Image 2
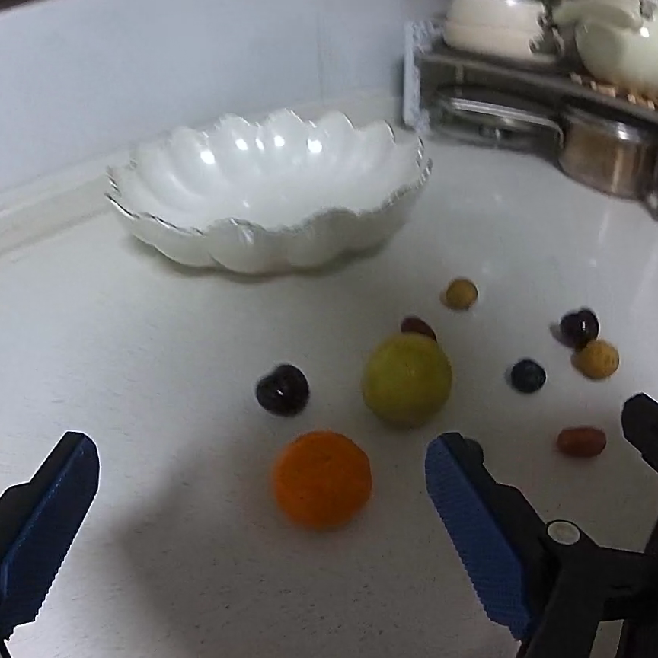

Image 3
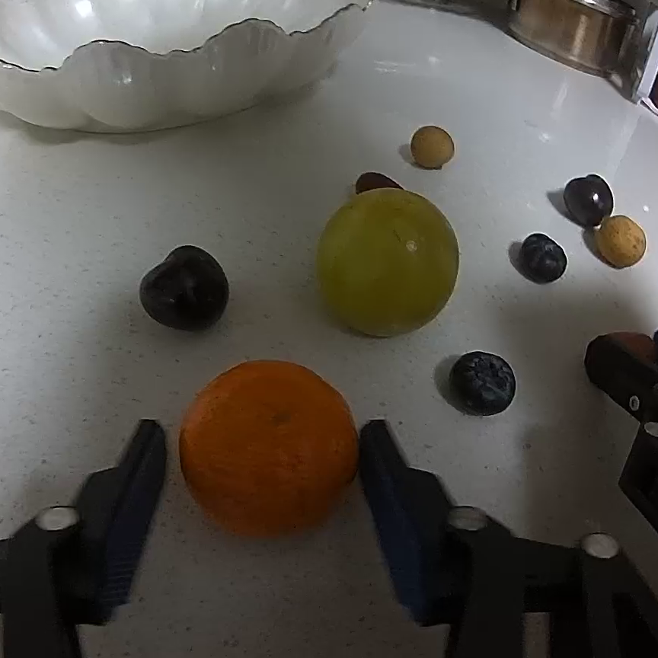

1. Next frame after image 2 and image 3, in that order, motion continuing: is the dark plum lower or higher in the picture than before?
Higher
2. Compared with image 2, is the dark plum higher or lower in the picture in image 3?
Higher
